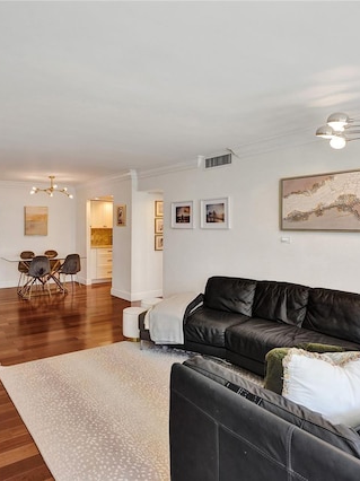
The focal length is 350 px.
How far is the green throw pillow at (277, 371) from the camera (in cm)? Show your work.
Edge pixels: (264, 388), (329, 344)
True size ≈ 36.2 cm
Size in pixels = √((329 − 264)² + (388 − 344)²) = 78 px
Depth = focal length × true size ÷ size in pixels = 350 × 36.2 ÷ 78 = 162.4 cm
